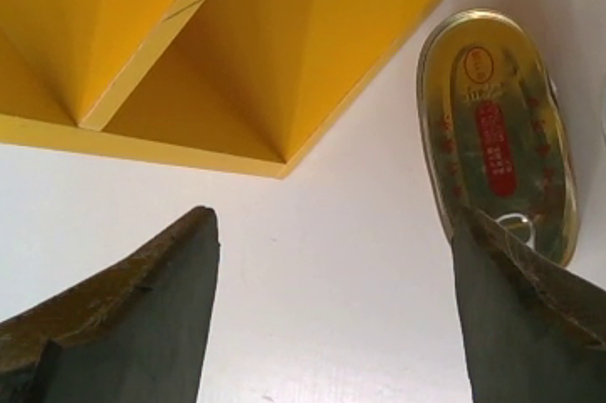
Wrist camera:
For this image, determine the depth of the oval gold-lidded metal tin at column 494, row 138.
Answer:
About 338 millimeters.
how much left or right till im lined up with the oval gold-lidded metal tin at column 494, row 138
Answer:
Probably 82 millimeters to the right.
